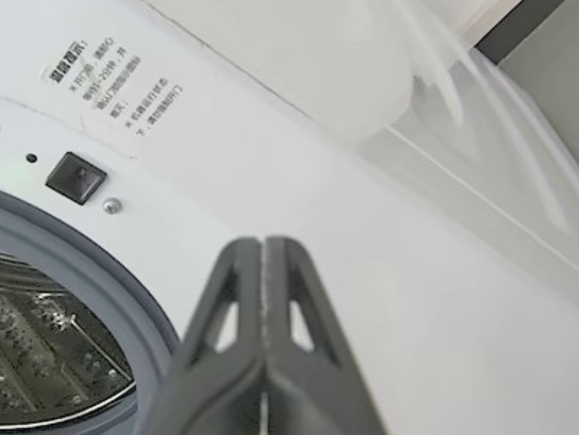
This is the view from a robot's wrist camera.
[INFO] 3D distance between pixel (291, 87) and pixel (433, 176): 101 mm
[INFO] camera-to-pixel (433, 176) distance: 377 mm
[INFO] pixel (462, 361) observed depth: 416 mm
[INFO] pixel (474, 181) distance from lens: 428 mm
[INFO] pixel (288, 105) distance from viewpoint: 306 mm
